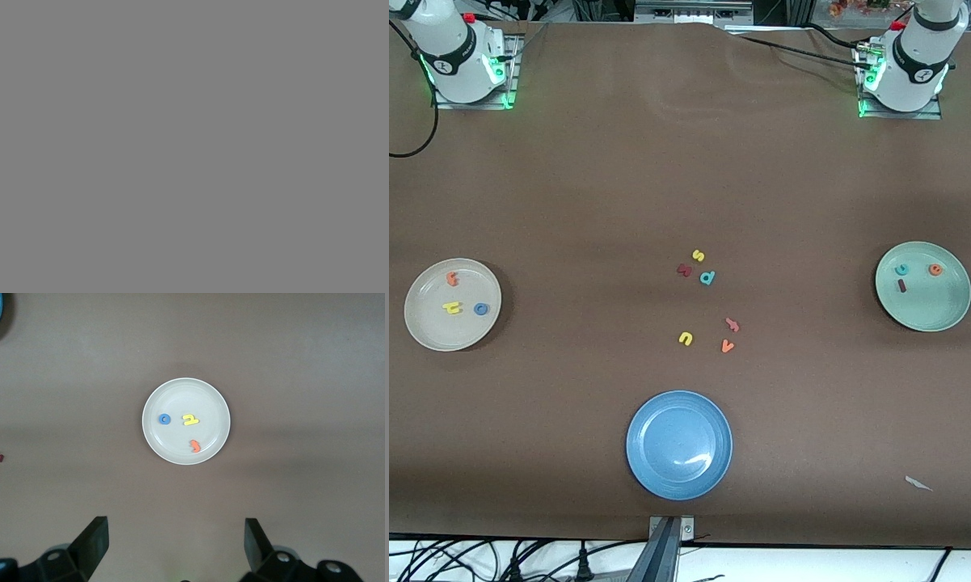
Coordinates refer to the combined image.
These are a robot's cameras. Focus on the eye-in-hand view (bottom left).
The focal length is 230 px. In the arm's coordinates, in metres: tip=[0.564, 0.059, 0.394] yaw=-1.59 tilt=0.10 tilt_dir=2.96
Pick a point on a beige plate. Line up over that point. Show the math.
Beige plate: at (180, 398)
Spot straight below the gripper: (190, 428)
Gap right in the image ≈ -0.020 m
Gap up in the image ≈ 0.070 m
Image right, in the arm's axes = (cos(yaw), sin(yaw)) = (cos(-1.59), sin(-1.59)) = (-0.019, -1.000)
Image up, in the arm's axes = (-sin(yaw), cos(yaw)) = (1.000, -0.019)
Move = gap right × image right + gap up × image up = -0.020 × (-0.019, -1.000) + 0.070 × (1.000, -0.019) = (0.070, 0.019) m
New position = tip + move = (0.564, 0.059) + (0.070, 0.019) = (0.634, 0.078) m
Distance to move = √(0.070² + 0.019²) = 0.073 m
Already lined up (within 0.02 m)? 0.073 ≥ 0.02, so no
